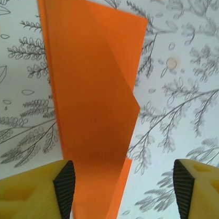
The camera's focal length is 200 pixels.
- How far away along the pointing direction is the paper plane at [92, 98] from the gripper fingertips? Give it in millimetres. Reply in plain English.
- Projected onto the approach axis, the distance from the fingertips to the paper plane at [92, 98] comes to 36 mm.
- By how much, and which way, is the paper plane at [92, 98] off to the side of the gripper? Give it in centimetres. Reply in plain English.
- The side-to-side move that centers the gripper on the paper plane at [92, 98] is 1.8 cm to the left.
